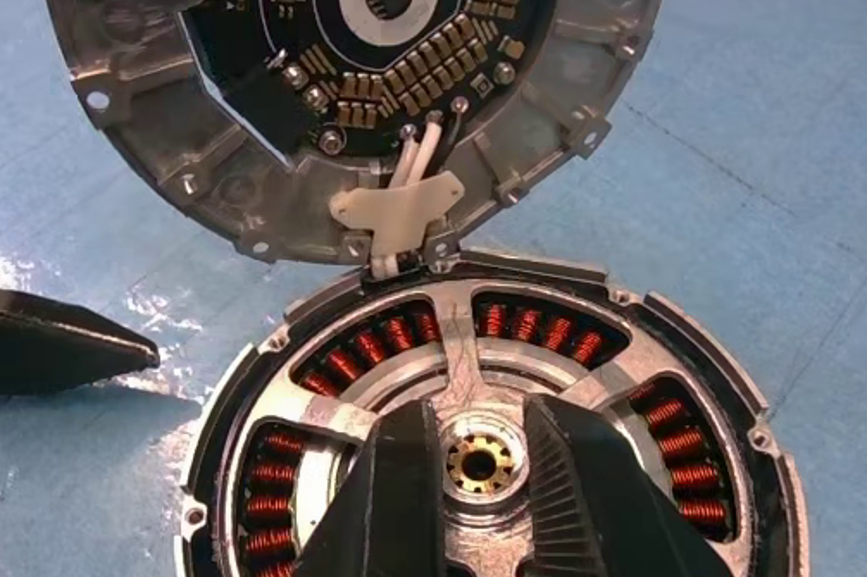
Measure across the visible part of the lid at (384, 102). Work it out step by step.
Actual size ≈ 8.5 cm
Edges: (81, 102), (612, 102)
Size in pixels = 612 − 81 = 531 px
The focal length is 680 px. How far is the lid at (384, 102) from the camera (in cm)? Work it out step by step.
Distance = focal length × actual size ÷ size in pixels = 680 × 8.5 ÷ 531 = 10.9 cm
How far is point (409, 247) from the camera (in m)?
0.125
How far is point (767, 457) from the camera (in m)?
0.108
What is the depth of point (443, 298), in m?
0.123
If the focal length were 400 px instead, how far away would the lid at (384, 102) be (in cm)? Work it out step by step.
Distance = focal length × actual size ÷ size in pixels = 400 × 8.5 ÷ 531 = 6.4 cm
